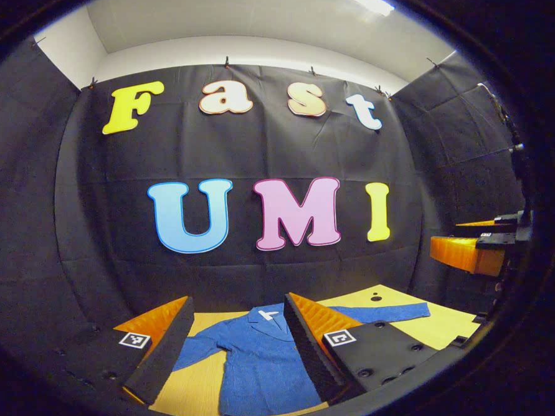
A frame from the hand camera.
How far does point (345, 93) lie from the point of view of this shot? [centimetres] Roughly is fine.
I'd say 98 centimetres.
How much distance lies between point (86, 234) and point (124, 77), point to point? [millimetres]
It's about 1092 millimetres.
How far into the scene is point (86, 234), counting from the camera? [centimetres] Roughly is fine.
The camera is 62 centimetres from point (86, 234).
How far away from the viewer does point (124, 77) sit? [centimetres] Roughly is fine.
The camera is 68 centimetres from point (124, 77).
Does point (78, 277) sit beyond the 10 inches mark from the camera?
Yep.
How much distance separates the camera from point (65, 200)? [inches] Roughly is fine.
Estimated at 21 inches.
